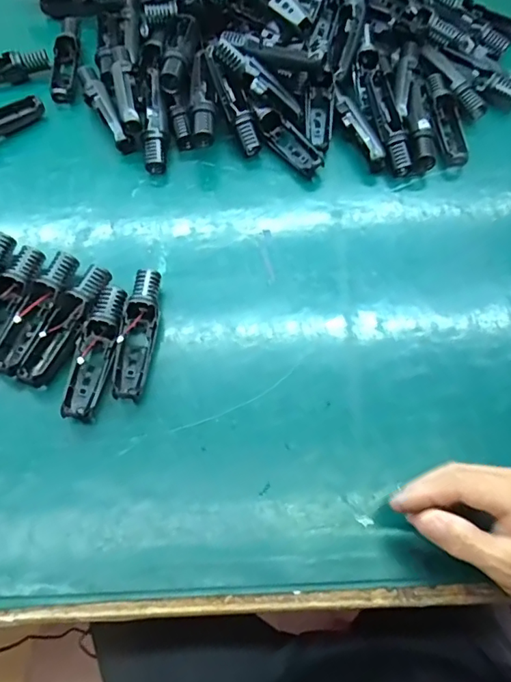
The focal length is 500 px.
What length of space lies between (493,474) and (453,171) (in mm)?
373

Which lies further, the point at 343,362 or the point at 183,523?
the point at 343,362

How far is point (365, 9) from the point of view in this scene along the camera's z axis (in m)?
0.572

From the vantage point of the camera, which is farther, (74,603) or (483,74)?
(483,74)

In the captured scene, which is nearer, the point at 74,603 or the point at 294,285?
the point at 74,603

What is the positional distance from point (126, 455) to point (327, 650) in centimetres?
32.2

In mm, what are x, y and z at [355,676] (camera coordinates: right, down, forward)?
(94, 314, 469)

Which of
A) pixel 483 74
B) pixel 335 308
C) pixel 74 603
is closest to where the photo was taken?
pixel 74 603

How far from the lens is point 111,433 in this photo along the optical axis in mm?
428

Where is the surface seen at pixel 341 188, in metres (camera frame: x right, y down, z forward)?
(0.095, -0.167, 0.551)

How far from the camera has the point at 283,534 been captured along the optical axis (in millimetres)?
392

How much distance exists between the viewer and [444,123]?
1.863 ft

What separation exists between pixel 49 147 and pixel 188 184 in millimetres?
170

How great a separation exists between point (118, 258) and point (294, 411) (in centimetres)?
23.0

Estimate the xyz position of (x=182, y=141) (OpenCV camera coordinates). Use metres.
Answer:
(-0.082, -0.222, 0.559)

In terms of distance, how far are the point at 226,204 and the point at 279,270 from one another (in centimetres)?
10.1

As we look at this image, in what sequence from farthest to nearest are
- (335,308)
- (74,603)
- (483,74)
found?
(483,74), (335,308), (74,603)

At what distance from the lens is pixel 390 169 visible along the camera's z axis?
0.549 m

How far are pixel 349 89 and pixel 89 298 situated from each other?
1.235 feet

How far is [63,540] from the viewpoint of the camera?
38.9cm

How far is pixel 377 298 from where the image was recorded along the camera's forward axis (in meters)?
0.492

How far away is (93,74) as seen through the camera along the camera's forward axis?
582 mm

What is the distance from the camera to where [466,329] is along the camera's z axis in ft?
1.556
